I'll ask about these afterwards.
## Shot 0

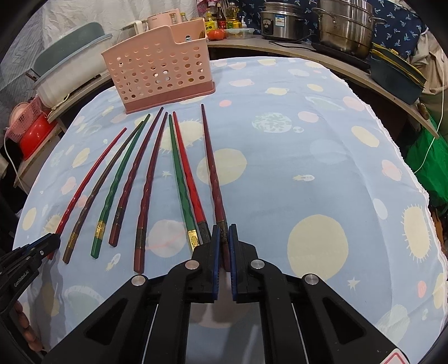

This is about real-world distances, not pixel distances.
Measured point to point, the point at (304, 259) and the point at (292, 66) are 43.4 cm apart.
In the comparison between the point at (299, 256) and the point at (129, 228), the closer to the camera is the point at (299, 256).
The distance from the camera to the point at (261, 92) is 26.1 cm.
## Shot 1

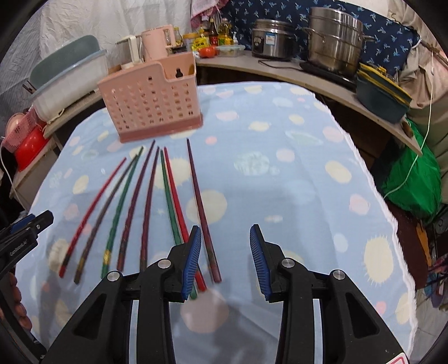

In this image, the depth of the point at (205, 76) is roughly 87.3 cm.
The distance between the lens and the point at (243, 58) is 75.8 cm.
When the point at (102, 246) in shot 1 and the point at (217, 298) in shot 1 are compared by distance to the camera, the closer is the point at (217, 298) in shot 1.
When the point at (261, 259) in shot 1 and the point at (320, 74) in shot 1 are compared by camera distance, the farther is the point at (320, 74) in shot 1.
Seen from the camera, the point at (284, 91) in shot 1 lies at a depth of 40.9 cm.
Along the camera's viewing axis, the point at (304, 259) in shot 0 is 11.1 cm out.
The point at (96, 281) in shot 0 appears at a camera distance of 11.3 cm.
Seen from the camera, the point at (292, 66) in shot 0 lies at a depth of 33.1 cm.
